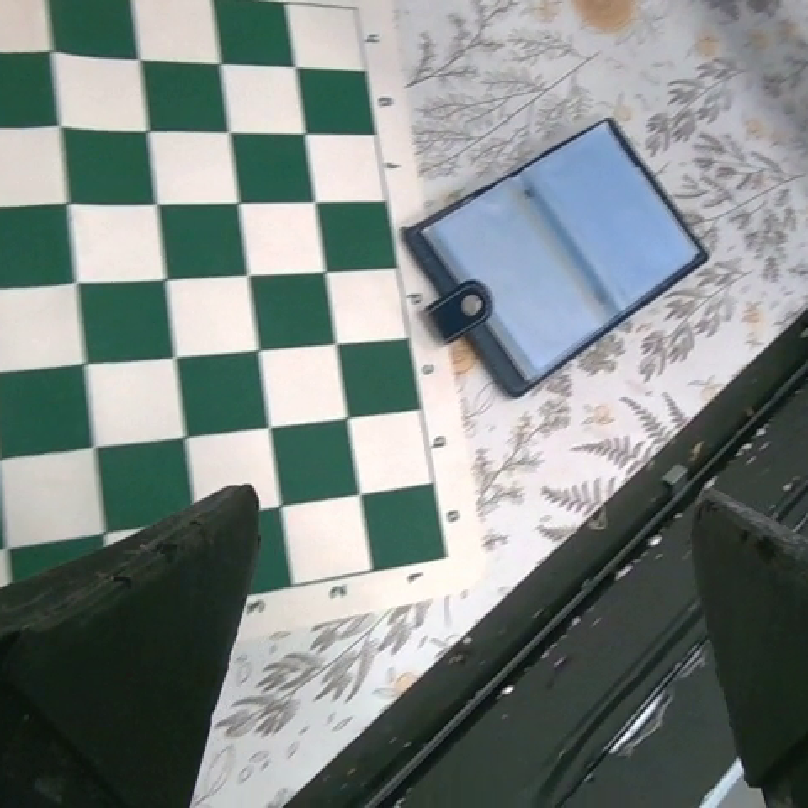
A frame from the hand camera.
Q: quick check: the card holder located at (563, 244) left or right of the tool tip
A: The lateral correction needed for the card holder is to the right.
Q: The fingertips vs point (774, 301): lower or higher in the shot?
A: In the shot, the fingertips appear lower than point (774, 301).
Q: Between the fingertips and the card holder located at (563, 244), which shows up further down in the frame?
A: The fingertips are further down in the frame.
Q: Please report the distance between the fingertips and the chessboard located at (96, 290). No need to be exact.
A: The gap between the jaw tips and the chessboard is about 25 centimetres.
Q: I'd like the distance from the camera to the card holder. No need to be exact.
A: By my estimate, the card holder is 40 centimetres from the camera.
